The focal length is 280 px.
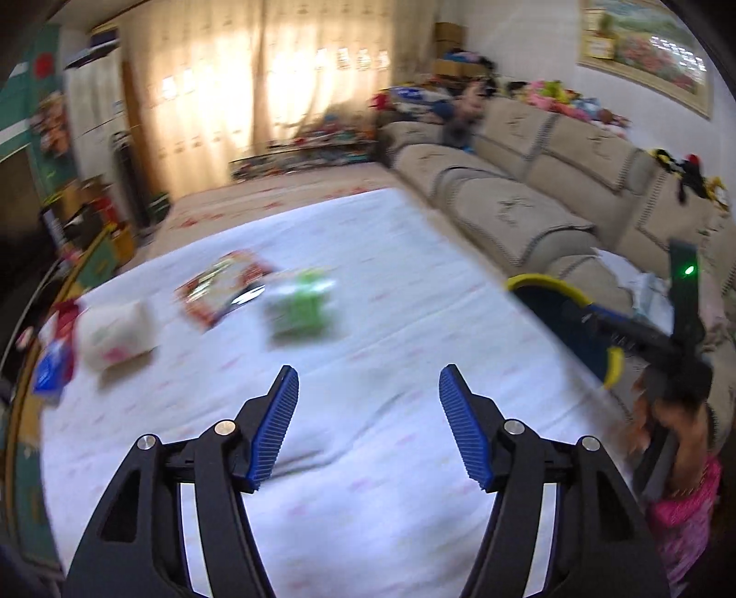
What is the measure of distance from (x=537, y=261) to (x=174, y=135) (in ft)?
9.532

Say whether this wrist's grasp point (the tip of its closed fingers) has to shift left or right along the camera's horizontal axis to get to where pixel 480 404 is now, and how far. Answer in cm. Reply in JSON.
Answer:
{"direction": "right", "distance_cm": 3.9}

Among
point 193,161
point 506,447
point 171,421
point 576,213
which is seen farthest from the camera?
point 193,161

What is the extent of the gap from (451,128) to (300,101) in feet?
4.573

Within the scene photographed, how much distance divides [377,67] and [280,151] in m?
1.267

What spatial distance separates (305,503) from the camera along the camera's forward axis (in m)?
0.157

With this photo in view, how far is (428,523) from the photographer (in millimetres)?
147

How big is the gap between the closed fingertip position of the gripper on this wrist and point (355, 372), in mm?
107

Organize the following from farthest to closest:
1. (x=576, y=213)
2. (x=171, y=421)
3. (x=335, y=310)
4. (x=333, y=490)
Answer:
(x=576, y=213) > (x=335, y=310) > (x=171, y=421) > (x=333, y=490)

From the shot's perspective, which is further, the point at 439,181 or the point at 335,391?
the point at 439,181

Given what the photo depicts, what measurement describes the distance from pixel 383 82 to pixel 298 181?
140.3cm

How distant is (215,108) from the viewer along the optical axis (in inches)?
71.60

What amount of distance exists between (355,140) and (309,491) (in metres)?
2.579

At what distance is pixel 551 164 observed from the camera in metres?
1.249

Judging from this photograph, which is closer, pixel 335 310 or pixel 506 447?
pixel 506 447

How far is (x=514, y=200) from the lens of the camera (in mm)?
1100

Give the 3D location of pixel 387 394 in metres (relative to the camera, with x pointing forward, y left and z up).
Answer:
(0.221, -0.018, -0.074)

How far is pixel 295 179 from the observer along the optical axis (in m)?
2.004

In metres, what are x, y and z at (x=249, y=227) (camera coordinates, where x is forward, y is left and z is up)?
(0.360, 0.162, 0.107)

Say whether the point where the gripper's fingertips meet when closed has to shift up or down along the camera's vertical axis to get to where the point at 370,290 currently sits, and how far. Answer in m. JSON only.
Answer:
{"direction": "up", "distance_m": 0.049}

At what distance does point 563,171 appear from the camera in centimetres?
118.0

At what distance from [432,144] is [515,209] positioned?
3.312 feet

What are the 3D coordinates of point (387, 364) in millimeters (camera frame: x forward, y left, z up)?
(241, -19, -53)

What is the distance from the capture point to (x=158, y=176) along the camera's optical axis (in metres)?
1.905

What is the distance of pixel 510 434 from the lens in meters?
0.068

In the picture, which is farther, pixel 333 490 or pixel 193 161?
pixel 193 161

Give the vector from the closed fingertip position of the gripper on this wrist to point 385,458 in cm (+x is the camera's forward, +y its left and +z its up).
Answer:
(5.2, -1.5, -7.8)
